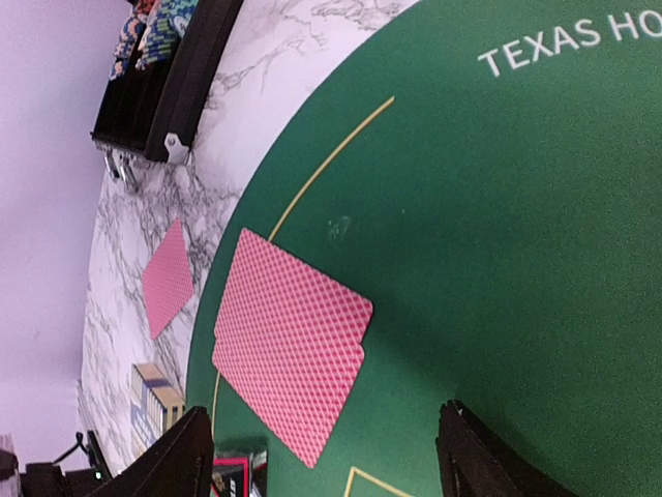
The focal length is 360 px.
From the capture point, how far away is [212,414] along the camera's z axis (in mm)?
189

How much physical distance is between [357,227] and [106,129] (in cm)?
40.8

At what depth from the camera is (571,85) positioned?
0.267ft

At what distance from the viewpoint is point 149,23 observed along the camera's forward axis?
0.290m

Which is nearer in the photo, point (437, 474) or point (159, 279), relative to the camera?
point (437, 474)

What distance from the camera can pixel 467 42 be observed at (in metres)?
0.106

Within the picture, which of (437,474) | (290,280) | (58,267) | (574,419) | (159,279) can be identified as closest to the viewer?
(574,419)

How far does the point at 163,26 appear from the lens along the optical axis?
0.790 feet

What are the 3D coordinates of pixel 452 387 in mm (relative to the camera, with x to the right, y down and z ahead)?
(40, 44, 100)

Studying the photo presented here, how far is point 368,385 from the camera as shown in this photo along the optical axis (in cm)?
12.1

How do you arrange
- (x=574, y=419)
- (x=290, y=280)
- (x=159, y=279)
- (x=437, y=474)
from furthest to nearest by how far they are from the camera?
(x=159, y=279), (x=290, y=280), (x=437, y=474), (x=574, y=419)

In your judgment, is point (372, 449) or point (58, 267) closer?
point (372, 449)

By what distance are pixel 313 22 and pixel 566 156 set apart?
14.6 centimetres

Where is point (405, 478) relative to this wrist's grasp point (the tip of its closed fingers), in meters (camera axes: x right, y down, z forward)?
(0.028, 0.030, 0.011)

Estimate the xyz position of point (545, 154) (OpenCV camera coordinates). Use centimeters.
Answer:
(6.5, -2.6, 8.8)

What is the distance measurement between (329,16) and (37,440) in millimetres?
845

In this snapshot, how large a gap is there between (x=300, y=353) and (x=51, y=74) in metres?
0.530

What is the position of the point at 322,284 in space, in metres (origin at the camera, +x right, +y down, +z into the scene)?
(0.000, 0.015, 0.141)

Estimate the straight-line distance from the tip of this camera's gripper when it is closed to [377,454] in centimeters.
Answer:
3.7

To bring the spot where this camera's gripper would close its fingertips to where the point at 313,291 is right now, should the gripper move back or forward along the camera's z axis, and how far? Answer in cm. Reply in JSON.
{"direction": "forward", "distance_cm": 4.9}

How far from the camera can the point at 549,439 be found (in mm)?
77

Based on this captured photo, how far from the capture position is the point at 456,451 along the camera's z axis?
80mm

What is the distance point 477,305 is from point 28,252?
1.970 ft

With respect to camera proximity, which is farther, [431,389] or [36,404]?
[36,404]

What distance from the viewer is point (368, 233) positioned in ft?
0.421

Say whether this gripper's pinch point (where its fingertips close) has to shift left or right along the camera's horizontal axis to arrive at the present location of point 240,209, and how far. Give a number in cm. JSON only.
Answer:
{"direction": "left", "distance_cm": 4.5}

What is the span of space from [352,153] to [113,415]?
0.421 meters
